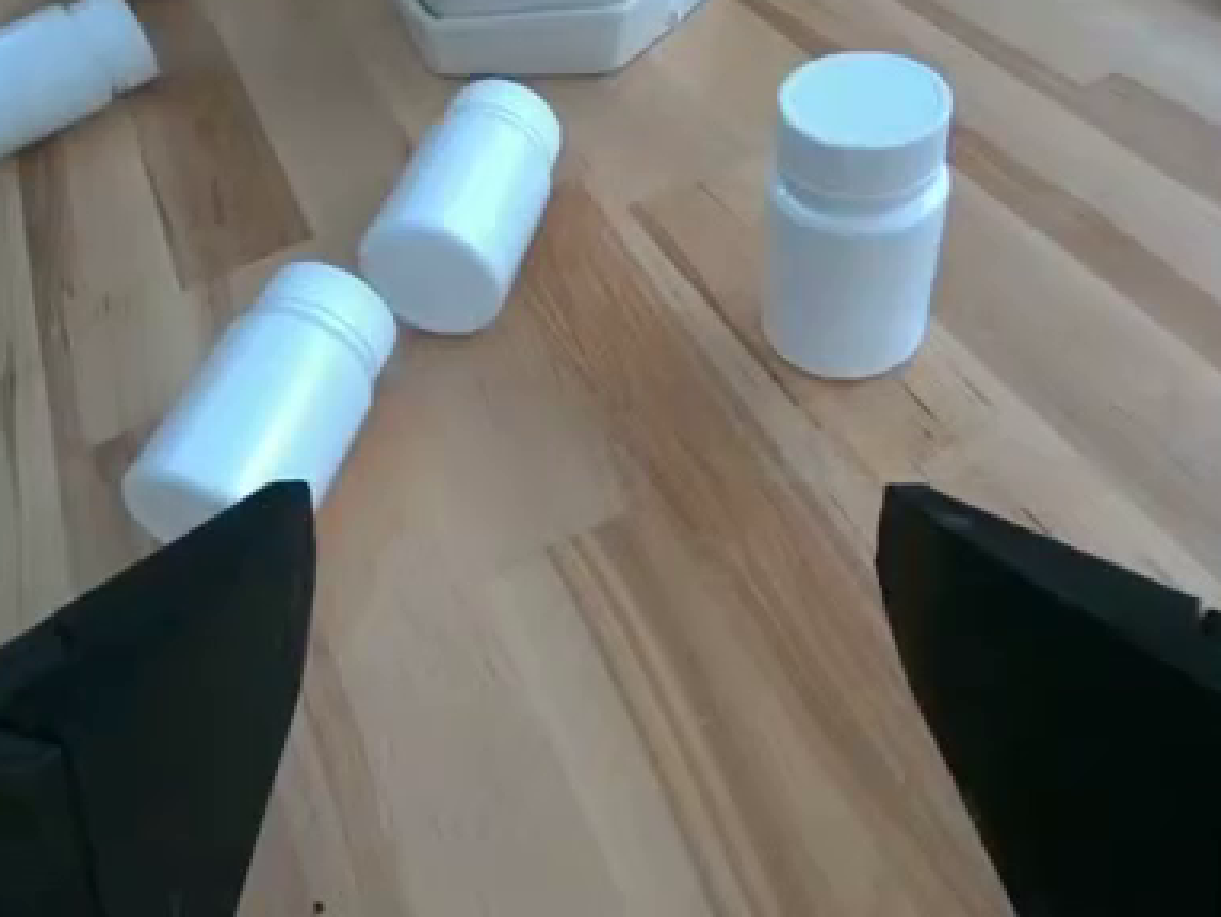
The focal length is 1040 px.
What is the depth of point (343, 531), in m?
0.248
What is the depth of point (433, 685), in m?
0.218
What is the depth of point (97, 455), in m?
0.277
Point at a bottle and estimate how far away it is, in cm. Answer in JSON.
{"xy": [861, 177], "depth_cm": 21.2}
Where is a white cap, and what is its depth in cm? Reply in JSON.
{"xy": [861, 100], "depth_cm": 21.8}
